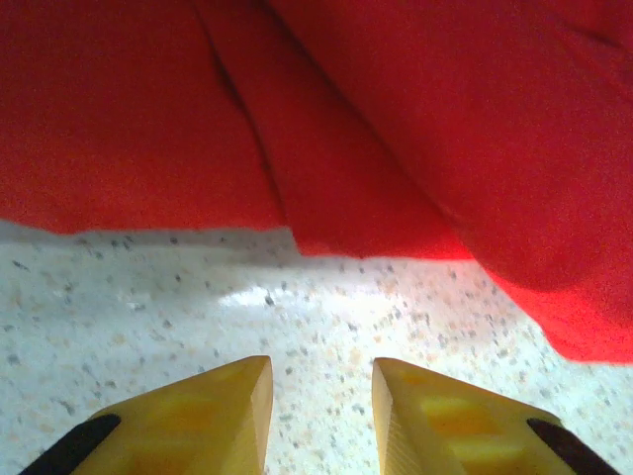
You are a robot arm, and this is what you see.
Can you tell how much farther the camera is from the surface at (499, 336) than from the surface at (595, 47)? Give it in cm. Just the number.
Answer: 4
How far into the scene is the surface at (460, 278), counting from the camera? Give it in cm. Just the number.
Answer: 14
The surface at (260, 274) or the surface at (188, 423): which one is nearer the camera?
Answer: surface at (188, 423)
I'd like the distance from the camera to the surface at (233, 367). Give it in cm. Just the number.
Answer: 8
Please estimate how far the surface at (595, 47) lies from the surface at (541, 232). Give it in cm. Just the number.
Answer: 7
